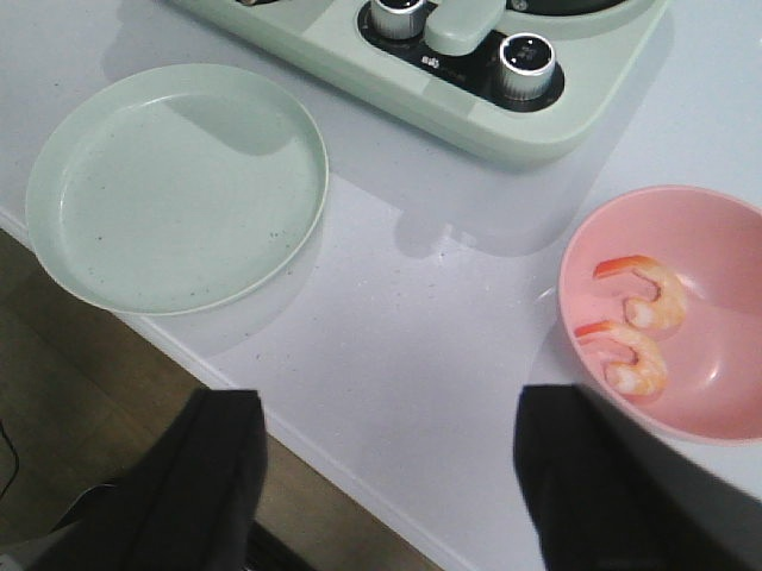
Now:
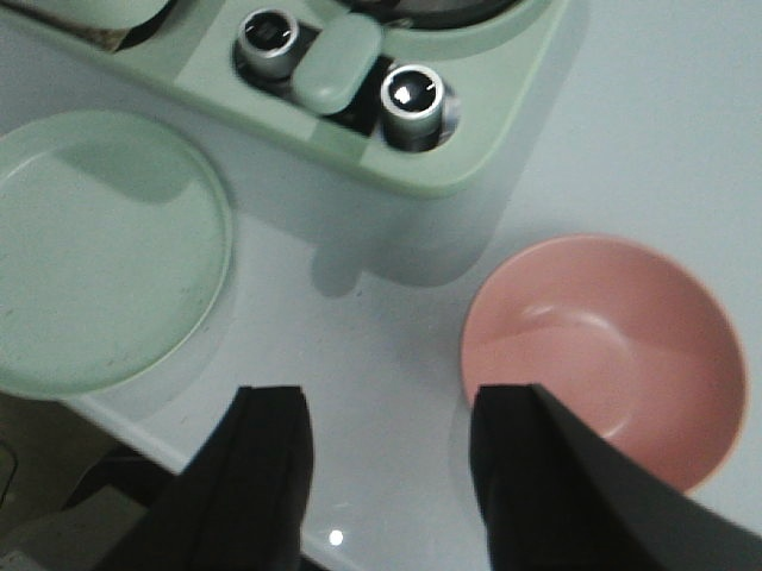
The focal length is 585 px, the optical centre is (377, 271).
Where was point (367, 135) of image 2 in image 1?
[476, 94]
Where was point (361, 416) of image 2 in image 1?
[439, 372]
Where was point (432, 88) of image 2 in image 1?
[546, 52]
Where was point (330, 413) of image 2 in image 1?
[408, 366]
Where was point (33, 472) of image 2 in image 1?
[25, 498]
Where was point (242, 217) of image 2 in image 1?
[335, 178]
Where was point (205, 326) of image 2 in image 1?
[289, 271]
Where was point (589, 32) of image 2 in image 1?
[675, 54]
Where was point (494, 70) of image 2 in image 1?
[599, 53]
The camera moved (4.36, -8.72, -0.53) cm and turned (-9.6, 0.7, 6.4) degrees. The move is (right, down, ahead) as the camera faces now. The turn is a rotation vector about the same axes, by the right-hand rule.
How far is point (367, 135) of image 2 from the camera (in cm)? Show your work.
Same point in image 1: (476, 94)
Lens distortion: small
Without the rotation = (476, 94) rotated by (9.6, -0.7, -6.4) degrees = (448, -30)
Disparity in y = -30 - 135 = -165 px
Pixels from centre = -30 - 271 = -301 px
Depth = (focal length * move down - pixels from centre * move ahead) / disparity = (585 * (-8.72) - (-301) * (-0.53)) / (-165) = (-5101.2 - 159.53) / (-165) = -5260.73 / (-165) = 31.9 cm
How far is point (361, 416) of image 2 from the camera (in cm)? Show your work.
Same point in image 1: (439, 372)
Lens distortion: small
Without the rotation = (439, 372) rotated by (9.6, -0.7, -6.4) degrees = (436, 266)
Disparity in y = 266 - 416 = -150 px
Pixels from centre = 266 - 271 = -5 px
Depth = (focal length * move down - pixels from centre * move ahead) / disparity = (585 * (-8.72) - (-5) * (-0.53)) / (-150) = (-5101.2 - 2.65) / (-150) = -5103.85 / (-150) = 34.0 cm
